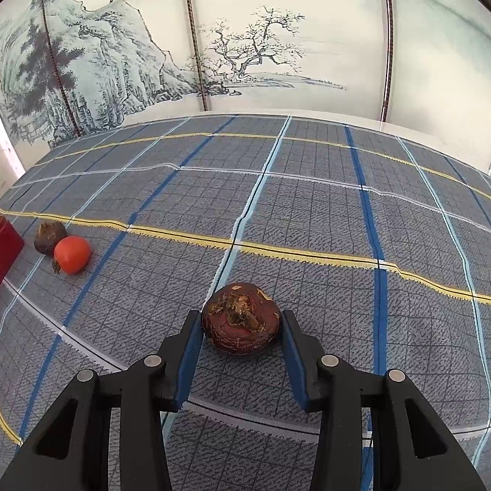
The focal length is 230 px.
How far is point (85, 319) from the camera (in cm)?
13.8
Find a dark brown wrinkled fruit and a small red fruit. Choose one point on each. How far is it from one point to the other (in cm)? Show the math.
Dark brown wrinkled fruit: at (241, 323), depth ≈ 10.5 cm
Small red fruit: at (71, 254), depth ≈ 15.3 cm
Difference in the image plane ≈ 14.0 cm
Depth difference = 15.3 - 10.5 = 4.8 cm
Straight-line distance = sqrt(difference in the image plane^2 + depth difference^2) = sqrt(14.0^2 + 4.8^2) = 14.8 cm
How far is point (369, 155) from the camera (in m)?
0.260
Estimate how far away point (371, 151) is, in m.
0.268
